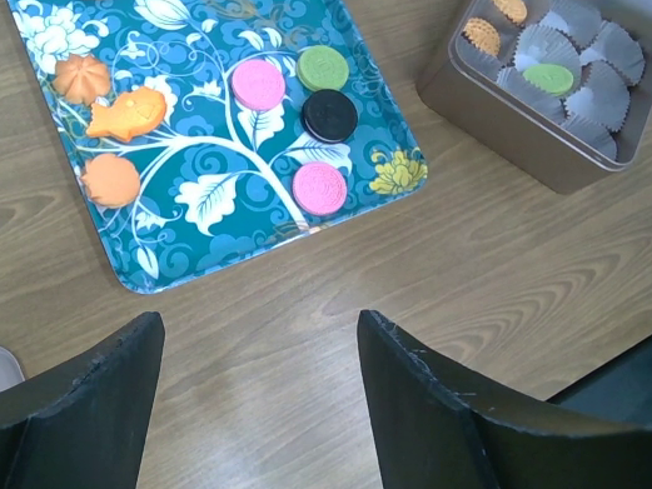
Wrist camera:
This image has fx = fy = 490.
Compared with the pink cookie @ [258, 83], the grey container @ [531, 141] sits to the right in the photo.
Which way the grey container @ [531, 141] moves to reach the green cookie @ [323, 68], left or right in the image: left.
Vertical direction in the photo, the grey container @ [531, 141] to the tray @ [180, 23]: up.
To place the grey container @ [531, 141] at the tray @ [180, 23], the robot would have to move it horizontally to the left in the image.
